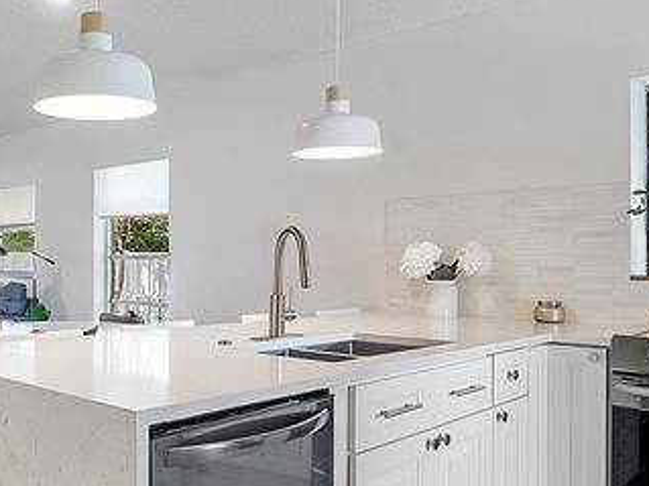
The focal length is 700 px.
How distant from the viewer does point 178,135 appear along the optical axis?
16.5 feet

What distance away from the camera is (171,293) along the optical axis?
5099mm

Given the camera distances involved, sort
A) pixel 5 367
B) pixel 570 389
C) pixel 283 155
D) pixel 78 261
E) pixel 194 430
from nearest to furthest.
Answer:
pixel 194 430, pixel 5 367, pixel 570 389, pixel 283 155, pixel 78 261

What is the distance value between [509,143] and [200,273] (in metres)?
2.22

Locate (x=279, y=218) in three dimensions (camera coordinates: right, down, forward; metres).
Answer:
(-0.32, -0.15, 4.47)

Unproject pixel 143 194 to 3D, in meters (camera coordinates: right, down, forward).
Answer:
(-1.48, -0.39, 5.47)

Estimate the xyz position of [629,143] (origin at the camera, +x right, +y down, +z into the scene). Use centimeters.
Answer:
(124, -42, 343)

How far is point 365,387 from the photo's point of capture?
74.8 inches

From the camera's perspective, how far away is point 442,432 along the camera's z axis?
2255 millimetres

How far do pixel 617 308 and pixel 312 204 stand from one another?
1.68 meters

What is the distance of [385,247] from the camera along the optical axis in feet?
13.3

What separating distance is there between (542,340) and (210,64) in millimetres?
2679

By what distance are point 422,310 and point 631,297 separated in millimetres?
938

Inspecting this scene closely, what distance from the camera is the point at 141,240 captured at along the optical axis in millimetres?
5565

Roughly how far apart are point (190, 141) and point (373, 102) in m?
1.49

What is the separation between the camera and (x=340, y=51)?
4231mm

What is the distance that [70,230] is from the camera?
5903mm

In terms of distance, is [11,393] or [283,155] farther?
[283,155]

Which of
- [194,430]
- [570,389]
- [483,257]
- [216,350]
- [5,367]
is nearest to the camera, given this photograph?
[194,430]

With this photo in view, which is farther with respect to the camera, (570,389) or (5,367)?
(570,389)

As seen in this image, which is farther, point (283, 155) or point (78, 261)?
point (78, 261)

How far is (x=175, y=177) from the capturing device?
505 cm

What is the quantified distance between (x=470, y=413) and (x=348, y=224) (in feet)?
6.31
